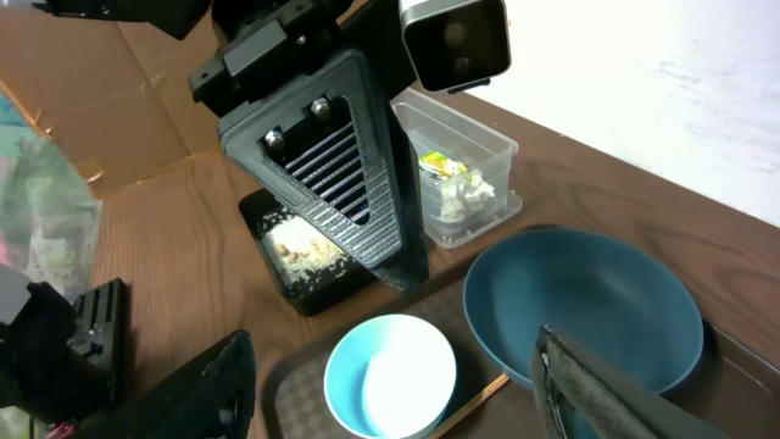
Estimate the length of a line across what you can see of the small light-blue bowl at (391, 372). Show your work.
Actual size ≈ 12.1 cm
Opposite edges: (324, 376), (455, 376)
Apparent size = 455 - 324 = 131 px
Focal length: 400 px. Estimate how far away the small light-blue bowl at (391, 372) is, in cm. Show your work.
Depth = focal length × actual size / apparent size = 400 × 12.1 / 131 = 36.9 cm
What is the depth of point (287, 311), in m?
0.497
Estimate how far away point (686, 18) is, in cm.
44.4
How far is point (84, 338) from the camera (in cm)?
49.4
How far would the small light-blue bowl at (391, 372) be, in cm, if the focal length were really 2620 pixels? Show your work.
Depth = focal length × actual size / apparent size = 2620 × 12.1 / 131 = 242.0 cm
